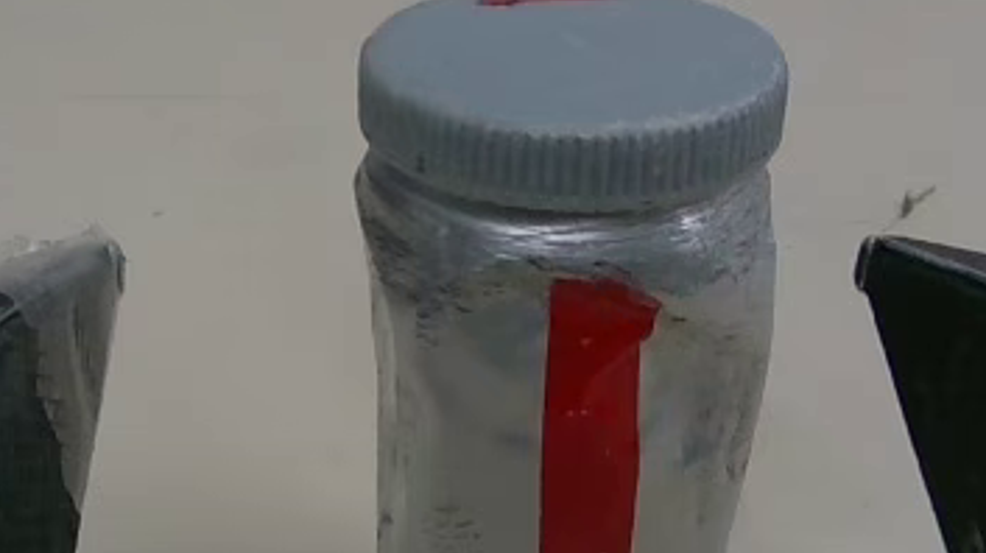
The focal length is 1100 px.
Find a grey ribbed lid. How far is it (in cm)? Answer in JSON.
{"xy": [554, 96], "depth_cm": 10.8}
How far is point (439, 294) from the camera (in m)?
0.113
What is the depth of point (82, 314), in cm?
8.9
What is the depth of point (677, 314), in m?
0.110
